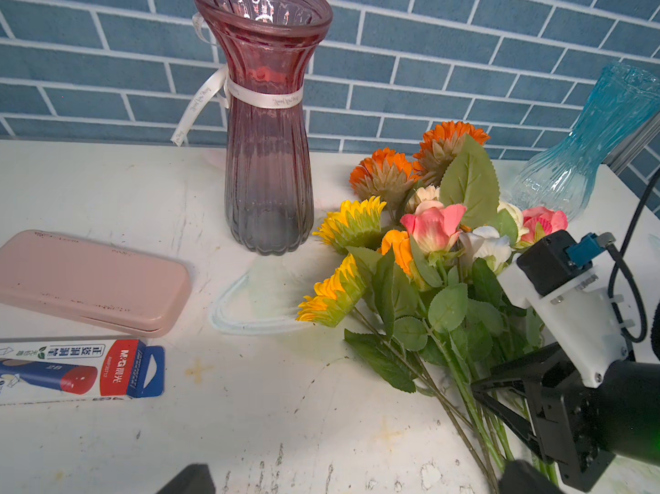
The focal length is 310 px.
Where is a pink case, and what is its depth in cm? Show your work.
Pixel: (50, 273)
Edge pixels: (74, 319), (93, 242)
Apparent span = √((93 - 74)² + (319 - 242)²) = 79 px
True span ≈ 7.5 cm
Depth = focal length · true span / apparent span = 310 · 7.5 / 79 = 29.4 cm
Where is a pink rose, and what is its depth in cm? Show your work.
Pixel: (434, 222)
Edge pixels: (415, 241), (463, 205)
Apparent span = √((463 - 415)² + (241 - 205)²) = 60 px
True span ≈ 6.3 cm
Depth = focal length · true span / apparent span = 310 · 6.3 / 60 = 32.5 cm
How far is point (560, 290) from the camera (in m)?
0.20
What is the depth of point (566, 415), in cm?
19.0
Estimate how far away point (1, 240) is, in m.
0.31
